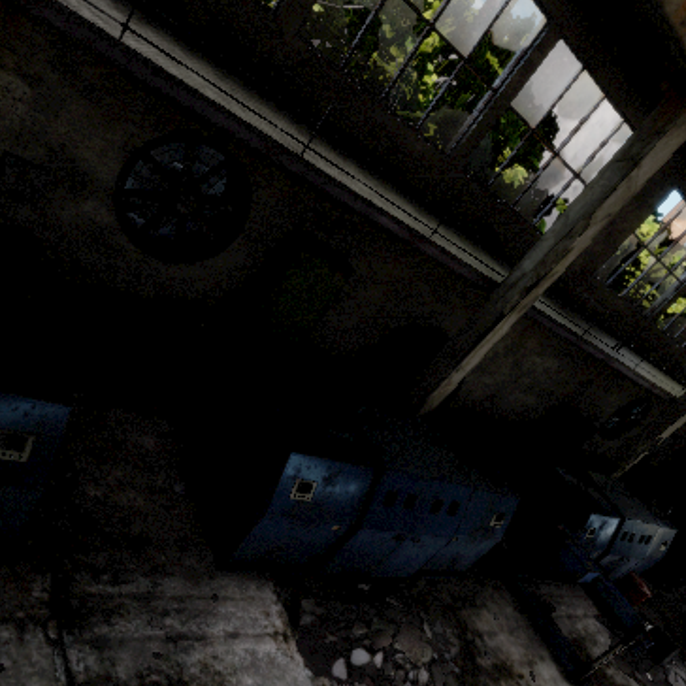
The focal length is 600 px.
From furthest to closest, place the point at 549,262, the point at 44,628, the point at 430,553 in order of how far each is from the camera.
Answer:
1. the point at 549,262
2. the point at 430,553
3. the point at 44,628

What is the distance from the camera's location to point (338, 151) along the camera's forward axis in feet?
34.3

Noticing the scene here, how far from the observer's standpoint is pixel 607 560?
13.1 meters

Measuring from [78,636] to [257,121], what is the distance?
19.9 feet

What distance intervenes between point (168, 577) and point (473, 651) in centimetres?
515

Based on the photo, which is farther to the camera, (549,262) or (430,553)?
(549,262)

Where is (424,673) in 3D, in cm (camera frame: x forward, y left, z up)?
(742, -109, -440)

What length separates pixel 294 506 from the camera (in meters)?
7.04

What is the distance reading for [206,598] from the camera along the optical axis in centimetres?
657

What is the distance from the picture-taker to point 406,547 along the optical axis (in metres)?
8.61

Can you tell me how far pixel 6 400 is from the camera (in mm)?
4868

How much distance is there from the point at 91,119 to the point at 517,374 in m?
12.5

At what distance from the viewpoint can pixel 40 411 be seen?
16.6 feet

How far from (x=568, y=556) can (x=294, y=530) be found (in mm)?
5306

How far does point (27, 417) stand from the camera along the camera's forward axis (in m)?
4.99

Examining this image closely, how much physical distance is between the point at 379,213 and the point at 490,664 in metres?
7.05

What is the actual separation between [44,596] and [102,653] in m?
0.78

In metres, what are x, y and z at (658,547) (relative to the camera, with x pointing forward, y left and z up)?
(14.75, -7.99, -5.24)

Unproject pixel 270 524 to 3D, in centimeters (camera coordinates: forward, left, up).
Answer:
(699, 88, -222)

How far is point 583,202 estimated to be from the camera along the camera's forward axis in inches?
392

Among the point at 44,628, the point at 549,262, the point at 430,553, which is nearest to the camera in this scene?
the point at 44,628
